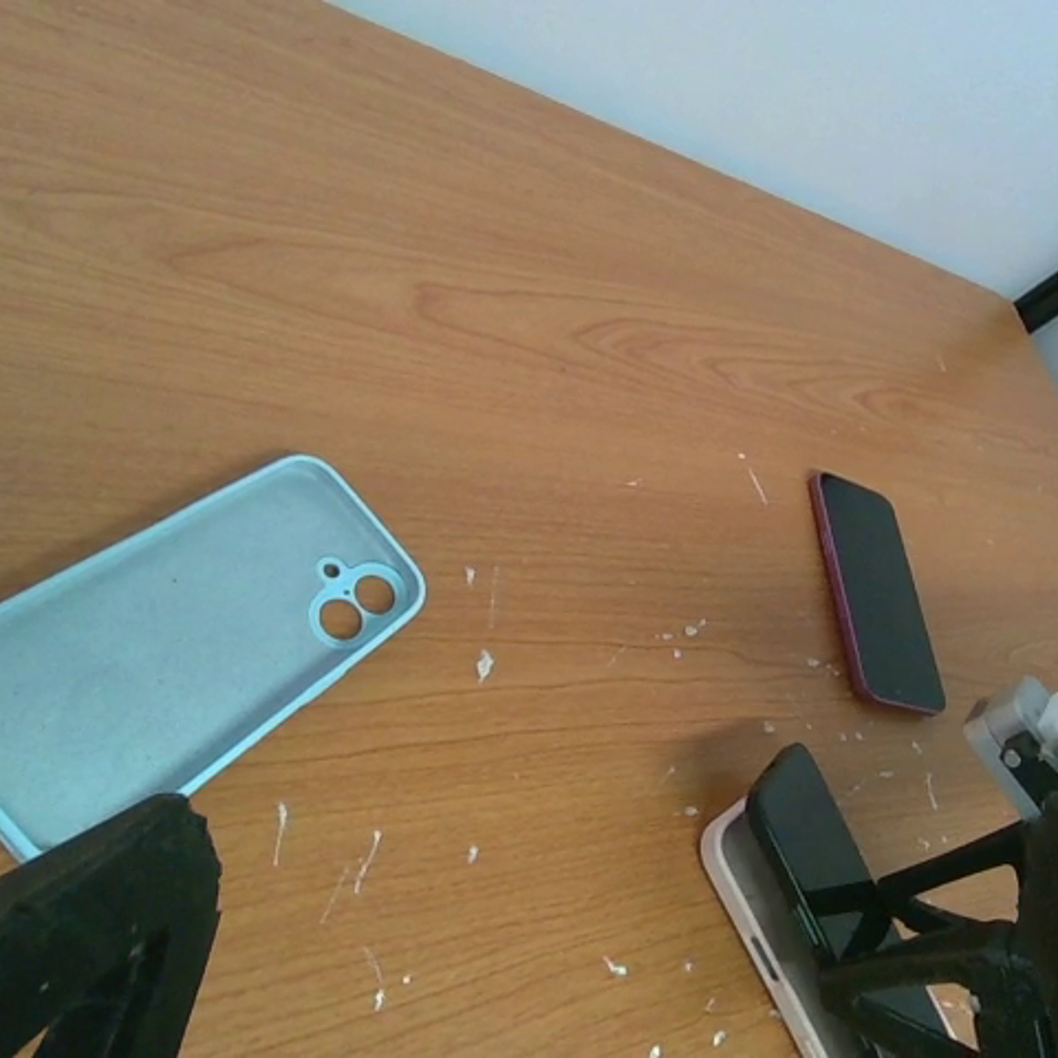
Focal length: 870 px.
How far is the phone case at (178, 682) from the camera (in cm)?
27.7
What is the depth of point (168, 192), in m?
0.353
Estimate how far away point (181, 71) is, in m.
0.387
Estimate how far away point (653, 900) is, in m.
0.334
